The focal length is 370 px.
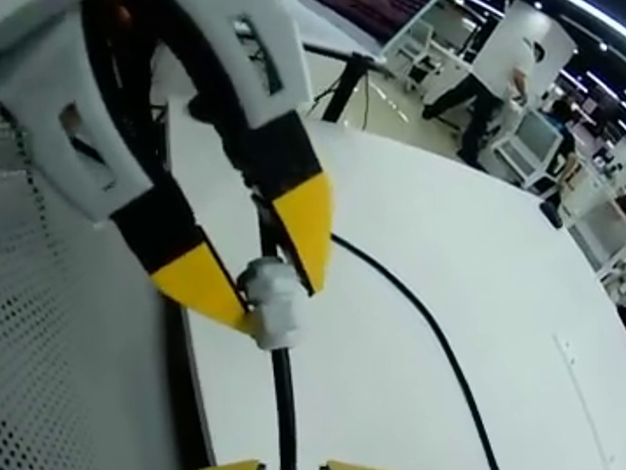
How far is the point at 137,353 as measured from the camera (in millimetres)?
240

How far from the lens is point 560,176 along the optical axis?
260.2 cm

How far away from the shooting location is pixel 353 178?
21.35 inches

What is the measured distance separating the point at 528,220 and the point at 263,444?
0.883 metres

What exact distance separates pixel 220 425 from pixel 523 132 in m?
3.272

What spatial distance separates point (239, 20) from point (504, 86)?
4029 millimetres

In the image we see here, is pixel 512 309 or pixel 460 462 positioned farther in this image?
pixel 512 309

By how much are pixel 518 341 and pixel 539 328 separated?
9.5 cm

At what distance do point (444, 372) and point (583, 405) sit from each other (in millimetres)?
338

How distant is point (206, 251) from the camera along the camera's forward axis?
112 mm

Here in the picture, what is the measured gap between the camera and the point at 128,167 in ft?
0.308

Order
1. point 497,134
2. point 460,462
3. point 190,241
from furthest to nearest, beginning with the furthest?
point 497,134 → point 460,462 → point 190,241

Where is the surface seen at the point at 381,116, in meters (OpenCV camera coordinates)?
(0.653, -1.154, 3.405)

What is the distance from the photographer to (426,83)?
460.4cm

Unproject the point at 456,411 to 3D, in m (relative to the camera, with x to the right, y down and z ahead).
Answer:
(0.149, 0.173, 0.324)

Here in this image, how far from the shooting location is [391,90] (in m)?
4.388

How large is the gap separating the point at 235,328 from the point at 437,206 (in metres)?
0.550

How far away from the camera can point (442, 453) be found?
0.282 meters

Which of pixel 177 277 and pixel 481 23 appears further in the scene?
pixel 481 23

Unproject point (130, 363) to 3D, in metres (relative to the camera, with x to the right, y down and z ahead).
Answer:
(-0.132, 0.089, 0.231)

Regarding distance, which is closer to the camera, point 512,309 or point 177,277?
point 177,277

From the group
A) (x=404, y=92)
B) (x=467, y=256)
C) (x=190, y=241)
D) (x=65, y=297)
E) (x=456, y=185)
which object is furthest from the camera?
(x=404, y=92)

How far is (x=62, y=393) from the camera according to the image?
0.191 m
